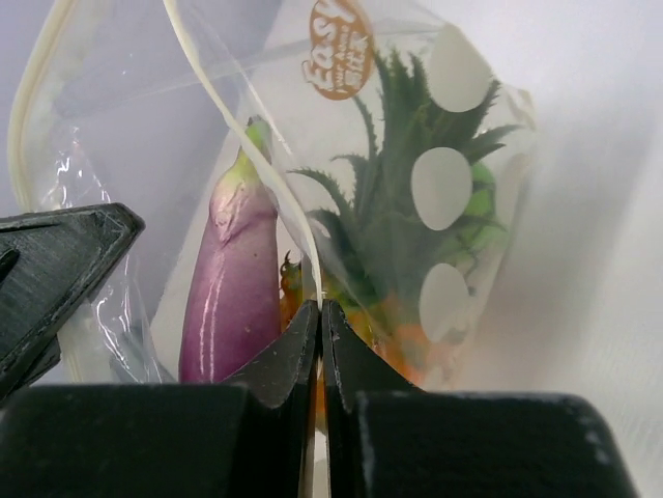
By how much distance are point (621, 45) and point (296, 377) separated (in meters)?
0.332

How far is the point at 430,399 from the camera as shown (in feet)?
0.107

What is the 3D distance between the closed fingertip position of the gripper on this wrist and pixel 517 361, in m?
0.177

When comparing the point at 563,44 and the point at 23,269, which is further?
the point at 563,44

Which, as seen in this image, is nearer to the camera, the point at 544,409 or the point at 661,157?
the point at 544,409

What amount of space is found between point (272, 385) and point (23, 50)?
2.047ft

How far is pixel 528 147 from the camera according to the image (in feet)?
0.973

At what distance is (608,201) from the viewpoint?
25.4 cm

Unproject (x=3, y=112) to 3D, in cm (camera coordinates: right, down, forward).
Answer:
(-40.6, -17.3, 49.7)

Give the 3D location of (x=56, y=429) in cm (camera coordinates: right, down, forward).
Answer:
(-2.1, 1.4, 3.1)

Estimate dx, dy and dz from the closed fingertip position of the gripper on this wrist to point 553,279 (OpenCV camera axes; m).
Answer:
(0.149, -0.003, 0.114)

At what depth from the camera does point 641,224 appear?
9.42 inches

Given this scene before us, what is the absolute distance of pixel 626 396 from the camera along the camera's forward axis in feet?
0.726

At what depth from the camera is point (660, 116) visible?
24.9cm

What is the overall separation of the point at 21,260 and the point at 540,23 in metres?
0.381

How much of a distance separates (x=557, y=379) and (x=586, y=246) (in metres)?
0.085

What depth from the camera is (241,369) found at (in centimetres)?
8.4

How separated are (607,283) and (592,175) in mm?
73

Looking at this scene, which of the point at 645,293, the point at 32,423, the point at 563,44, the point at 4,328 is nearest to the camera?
the point at 32,423

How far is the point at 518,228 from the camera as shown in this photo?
0.938 feet

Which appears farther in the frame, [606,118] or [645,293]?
[606,118]

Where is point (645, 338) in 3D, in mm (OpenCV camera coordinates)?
(175, 48, 223)

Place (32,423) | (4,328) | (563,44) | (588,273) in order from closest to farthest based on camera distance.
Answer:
(32,423)
(4,328)
(588,273)
(563,44)

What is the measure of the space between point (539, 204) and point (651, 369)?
0.120m

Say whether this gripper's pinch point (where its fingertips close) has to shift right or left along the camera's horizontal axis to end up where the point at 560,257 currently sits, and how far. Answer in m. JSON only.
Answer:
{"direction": "right", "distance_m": 0.154}

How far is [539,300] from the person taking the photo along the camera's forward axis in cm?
26.5

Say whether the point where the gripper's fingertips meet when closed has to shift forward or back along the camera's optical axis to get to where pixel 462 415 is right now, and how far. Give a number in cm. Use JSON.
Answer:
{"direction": "back", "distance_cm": 11.7}
